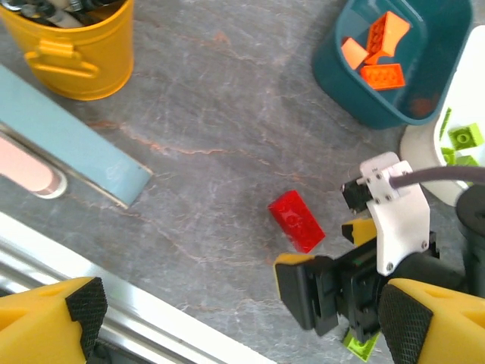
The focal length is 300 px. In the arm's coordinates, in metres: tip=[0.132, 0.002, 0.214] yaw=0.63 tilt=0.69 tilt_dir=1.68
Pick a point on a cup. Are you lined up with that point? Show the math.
Cup: at (71, 45)
Going straight down, the gripper lands at: (163, 246)
Error right in the picture ~ -0.072 m
Error up in the picture ~ 0.135 m
Picture right, in the arm's axes = (cos(yaw), sin(yaw)) = (cos(0.63), sin(0.63)) = (0.808, 0.589)
Picture up, in the arm's axes = (-sin(yaw), cos(yaw)) = (-0.589, 0.808)
Move = error right * picture right + error up * picture up = -0.072 * (0.808, 0.589) + 0.135 * (-0.589, 0.808) = (-0.138, 0.067) m
Goal = tip + move = (0.132, 0.002) + (-0.138, 0.067) = (-0.006, 0.069) m
Length of the move = sqrt((-0.138)**2 + 0.067**2) = 0.153 m
Lined up (within 0.02 m)? 0.153 >= 0.02, so no
